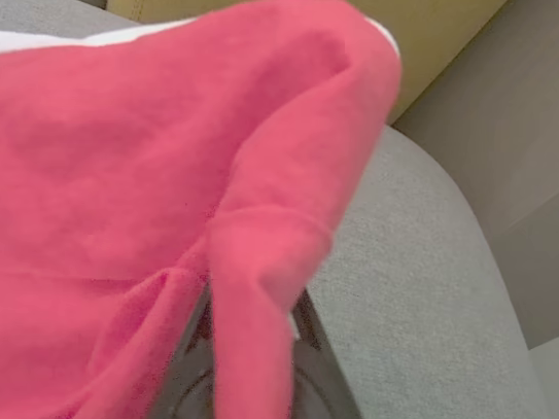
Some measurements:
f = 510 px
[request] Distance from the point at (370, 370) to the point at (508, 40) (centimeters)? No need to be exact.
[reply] 35 cm
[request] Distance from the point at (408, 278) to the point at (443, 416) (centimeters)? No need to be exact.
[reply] 8 cm
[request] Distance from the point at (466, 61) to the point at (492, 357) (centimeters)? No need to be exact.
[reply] 30 cm
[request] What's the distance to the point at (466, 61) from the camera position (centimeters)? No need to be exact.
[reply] 49 cm
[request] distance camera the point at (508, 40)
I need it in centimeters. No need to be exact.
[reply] 45 cm
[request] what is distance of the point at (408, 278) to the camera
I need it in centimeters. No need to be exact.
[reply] 28 cm
